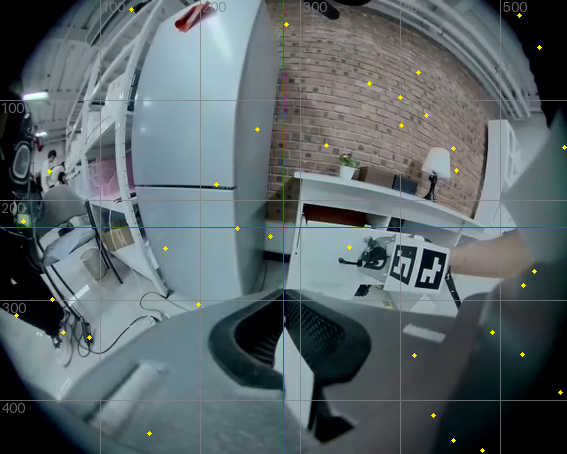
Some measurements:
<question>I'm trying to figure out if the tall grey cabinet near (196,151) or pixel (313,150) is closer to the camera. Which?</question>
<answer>In this photo, of the tall grey cabinet near (196,151) and pixel (313,150), the one closer to the camera is the tall grey cabinet near (196,151).</answer>
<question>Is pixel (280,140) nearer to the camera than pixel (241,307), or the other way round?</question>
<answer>Pixel (241,307) and pixel (280,140) differ in depth, and the closer of them is pixel (241,307).</answer>
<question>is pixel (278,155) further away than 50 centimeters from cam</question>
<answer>yes</answer>
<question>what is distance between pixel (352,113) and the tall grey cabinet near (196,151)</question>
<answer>Taking depth into account, pixel (352,113) and the tall grey cabinet near (196,151) are 97.1 centimeters apart.</answer>
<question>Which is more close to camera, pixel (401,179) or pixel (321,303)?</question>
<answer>In the depth comparison of pixel (401,179) and pixel (321,303), the closer one is pixel (321,303).</answer>
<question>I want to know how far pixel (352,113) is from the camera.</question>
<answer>The distance from the camera to pixel (352,113) comes out to 68.4 centimeters.</answer>
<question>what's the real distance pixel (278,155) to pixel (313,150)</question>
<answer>Measured point to point, pixel (278,155) and pixel (313,150) are 24.5 centimeters apart.</answer>
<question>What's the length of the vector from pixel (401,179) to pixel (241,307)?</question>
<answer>As the crow flies, pixel (401,179) to pixel (241,307) is 107.9 centimeters.</answer>
